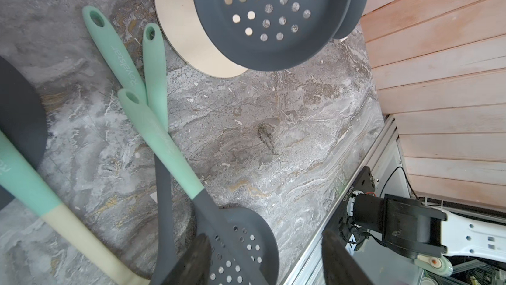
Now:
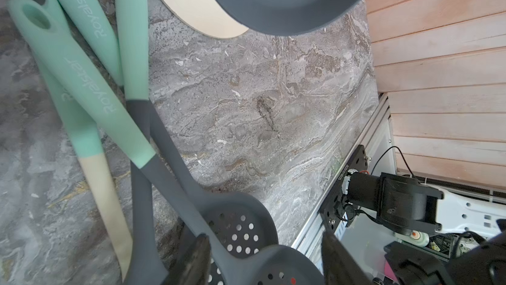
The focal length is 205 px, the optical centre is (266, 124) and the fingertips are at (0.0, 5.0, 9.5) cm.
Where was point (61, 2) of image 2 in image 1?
[108, 62]
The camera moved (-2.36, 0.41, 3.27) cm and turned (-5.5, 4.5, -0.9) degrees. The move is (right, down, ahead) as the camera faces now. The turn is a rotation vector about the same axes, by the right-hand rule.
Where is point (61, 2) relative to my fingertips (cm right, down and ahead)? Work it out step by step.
Same point in image 1: (108, 62)
Lens distortion: small
With the camera's turn undone = (108, 62) rotated by (5.5, -4.5, 0.9) degrees = (75, 32)
Disparity in y = 32 - 2 = 30 px
Pixels from centre = 32 - 124 = -92 px
Depth = (focal length * move down - pixels from centre * move ahead) / disparity = (205 * 0.41 - (-92) * 3.27) / 30 = (84.05 - (-300.84)) / 30 = 384.89 / 30 = 12.8 cm
Right of the camera: about -12.9 cm
Down from the camera: about -7.2 cm
From the fingertips = (right, down, depth) - fingertips = (-12.9, -7.2, 12.8) - (0.0, 5.0, 9.5) = (-12.9, -12.2, 3.3) cm
Between the fingers? no
